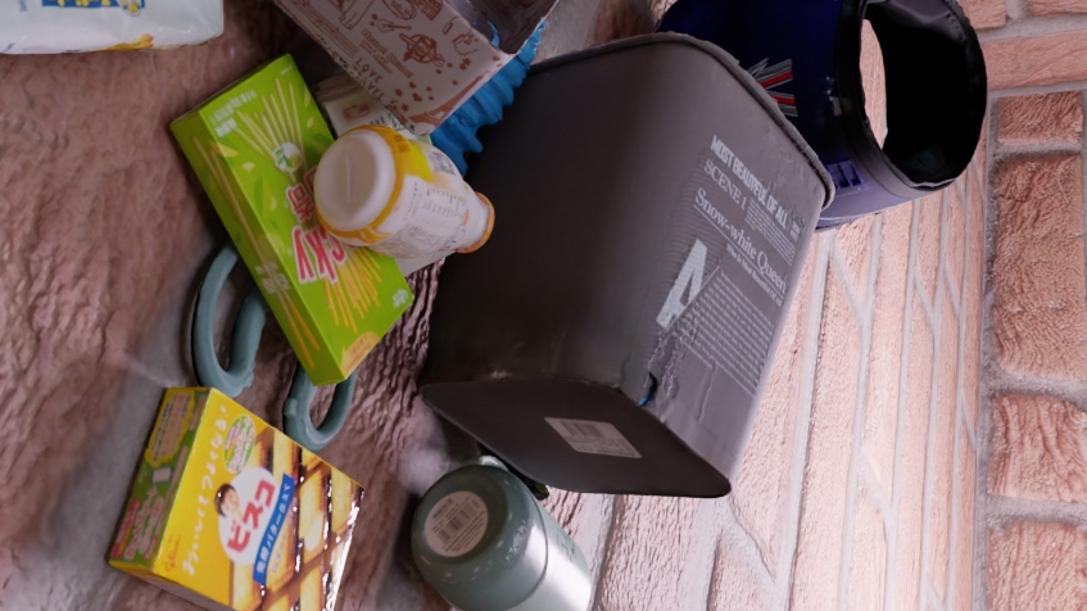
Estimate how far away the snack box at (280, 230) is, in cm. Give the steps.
Edge pixels: (227, 87), (372, 350)
Real span: about 15.7 cm
Span in pixels = sqrt((372 - 227)^2 + (350 - 87)^2) = 300 px
Focal length: about 1180 px
Distance = focal length * real span / span in pixels = 1180 * 15.7 / 300 = 61.8 cm
